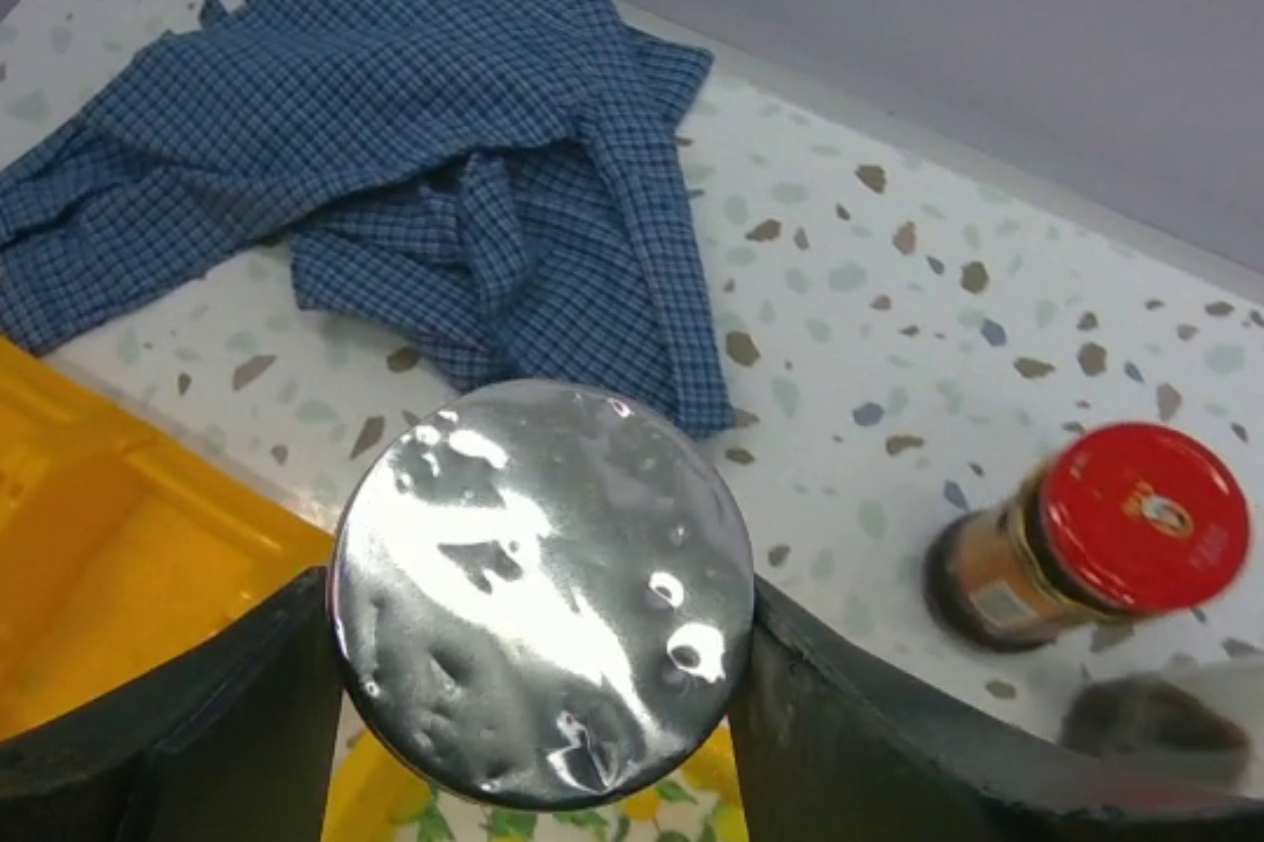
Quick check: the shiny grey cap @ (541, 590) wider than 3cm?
Yes
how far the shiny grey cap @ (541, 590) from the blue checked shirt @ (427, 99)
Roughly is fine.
Approx. 40cm
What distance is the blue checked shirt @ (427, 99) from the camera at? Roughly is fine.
Approx. 45cm
